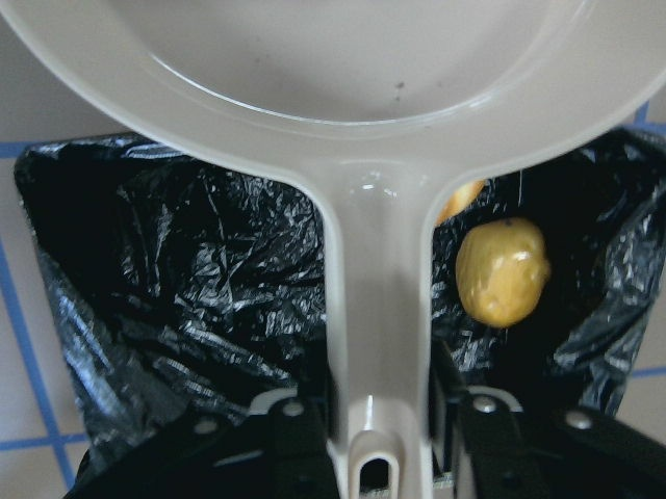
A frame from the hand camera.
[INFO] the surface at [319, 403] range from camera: 11.9 cm.
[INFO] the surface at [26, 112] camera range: 31.3 cm.
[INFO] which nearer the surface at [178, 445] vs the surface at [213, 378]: The surface at [178, 445].
